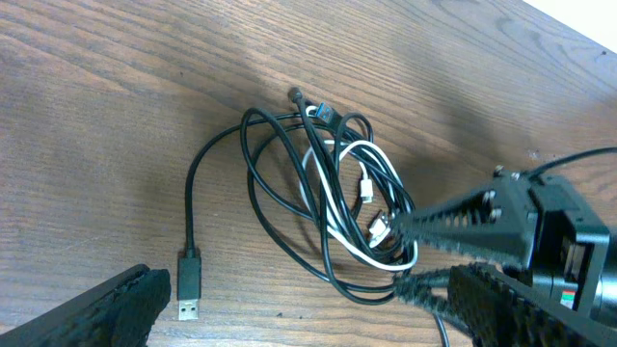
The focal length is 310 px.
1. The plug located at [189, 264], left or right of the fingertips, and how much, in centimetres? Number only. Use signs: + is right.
-8.2
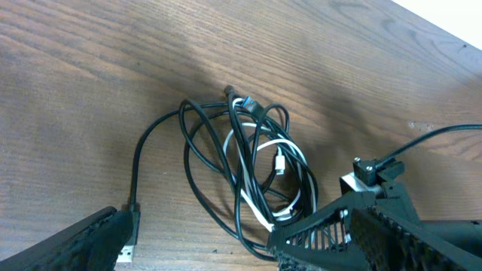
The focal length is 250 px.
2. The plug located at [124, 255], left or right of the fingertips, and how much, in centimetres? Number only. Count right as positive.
-4.1
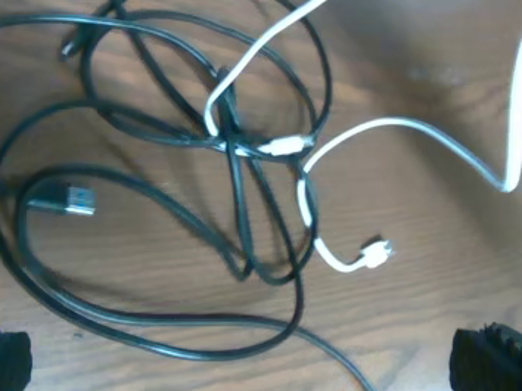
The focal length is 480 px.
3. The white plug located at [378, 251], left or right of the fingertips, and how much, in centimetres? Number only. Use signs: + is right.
9.9
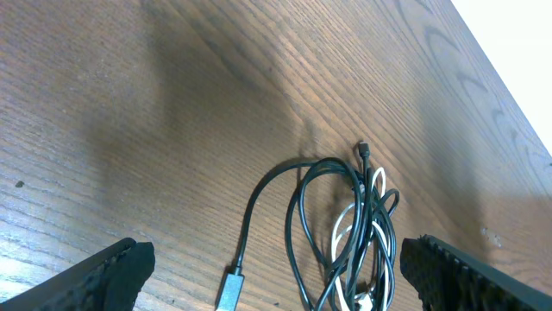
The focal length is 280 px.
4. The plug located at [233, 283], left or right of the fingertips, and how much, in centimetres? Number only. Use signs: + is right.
-3.4
